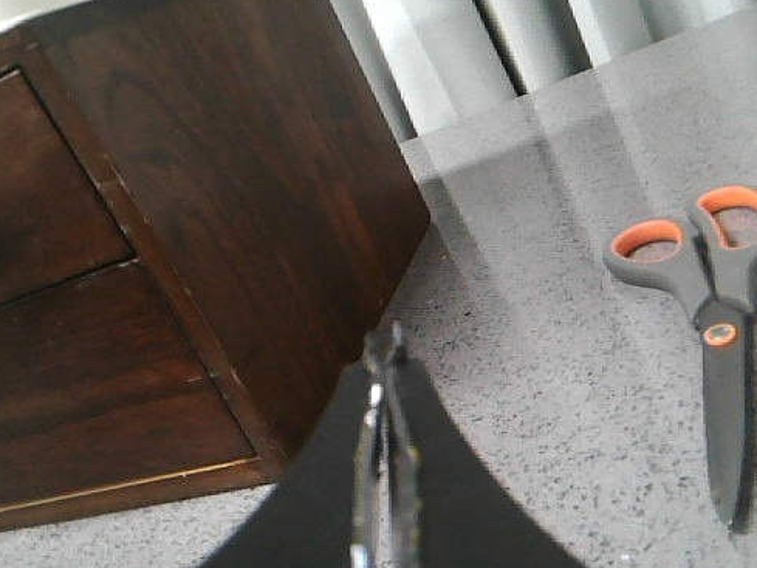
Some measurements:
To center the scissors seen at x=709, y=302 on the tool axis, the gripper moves 127 millimeters right and 65 millimeters down.
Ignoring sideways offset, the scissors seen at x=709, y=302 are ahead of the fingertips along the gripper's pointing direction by 161 millimeters.
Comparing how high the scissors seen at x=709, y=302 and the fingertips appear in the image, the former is higher.
